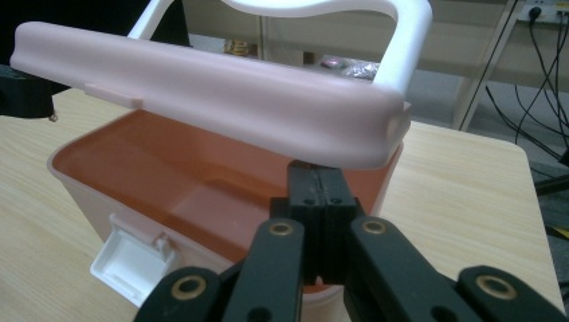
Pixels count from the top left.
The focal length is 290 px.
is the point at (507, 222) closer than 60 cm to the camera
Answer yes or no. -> yes
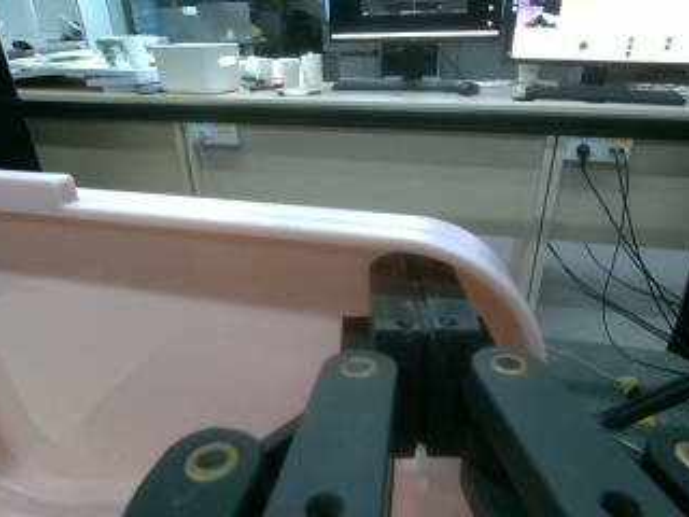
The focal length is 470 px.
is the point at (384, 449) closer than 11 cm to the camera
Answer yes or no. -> yes
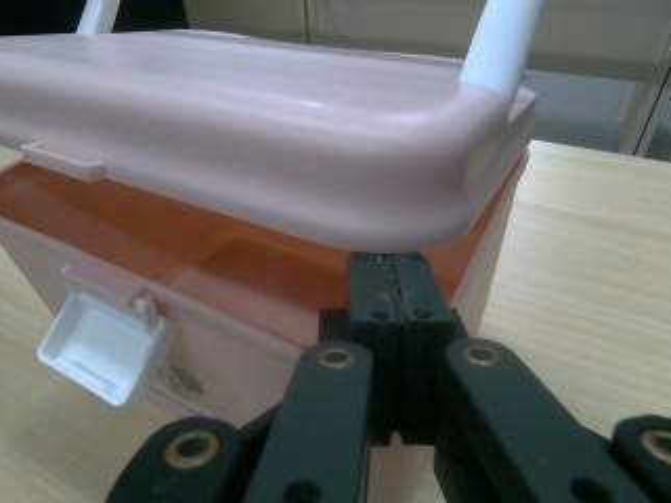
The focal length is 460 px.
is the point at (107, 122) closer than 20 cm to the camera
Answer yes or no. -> yes
